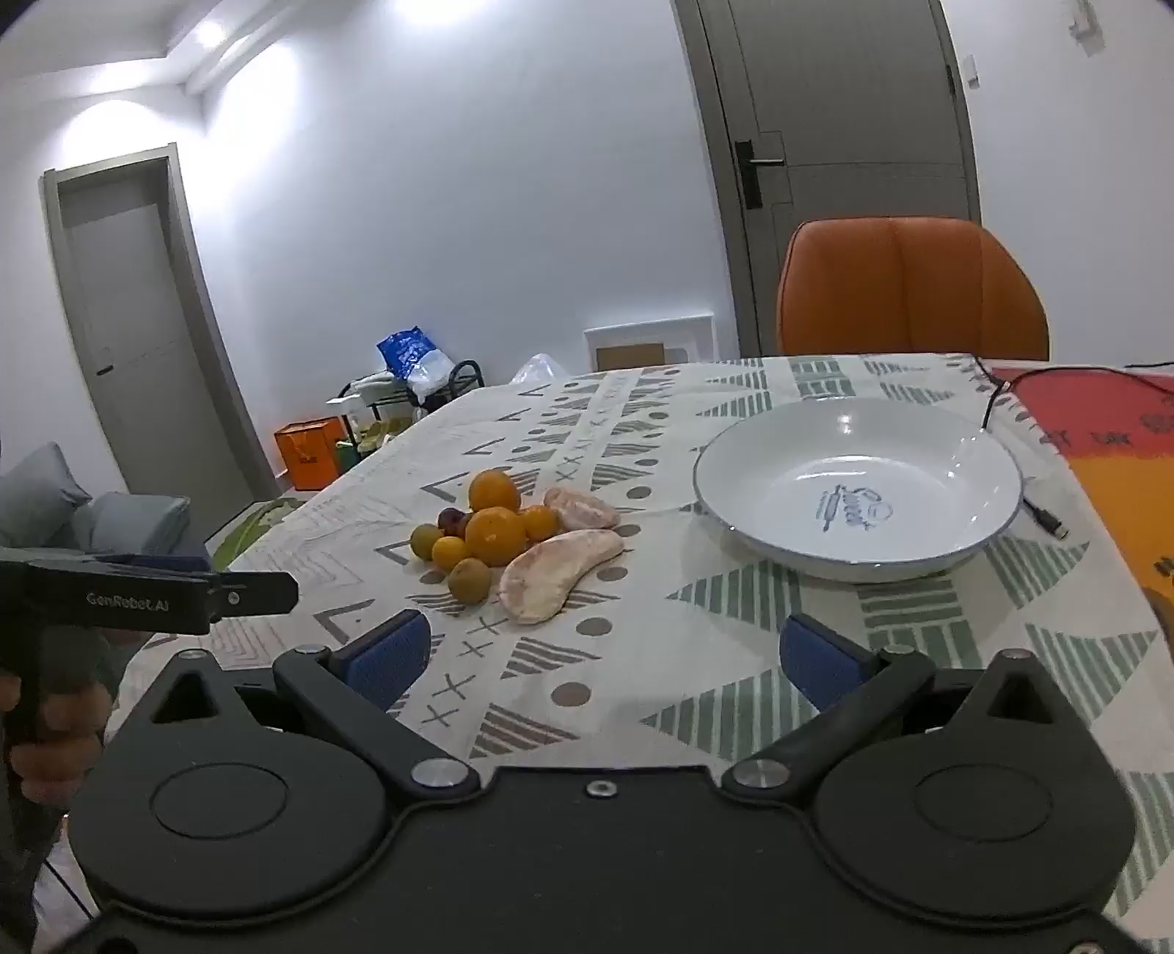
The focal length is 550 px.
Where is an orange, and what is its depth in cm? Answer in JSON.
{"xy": [491, 488], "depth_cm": 38.7}
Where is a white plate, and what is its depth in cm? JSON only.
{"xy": [841, 488], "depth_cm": 34.2}
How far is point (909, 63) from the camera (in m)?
1.125
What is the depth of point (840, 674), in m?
0.099
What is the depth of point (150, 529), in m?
1.198
